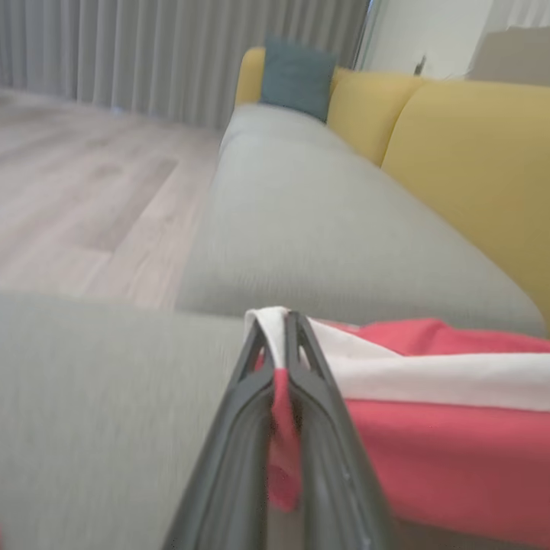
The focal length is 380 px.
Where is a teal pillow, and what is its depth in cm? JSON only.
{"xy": [298, 67], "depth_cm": 228.8}
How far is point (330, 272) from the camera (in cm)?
50.6
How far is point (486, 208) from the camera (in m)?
0.812
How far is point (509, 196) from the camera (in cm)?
75.2
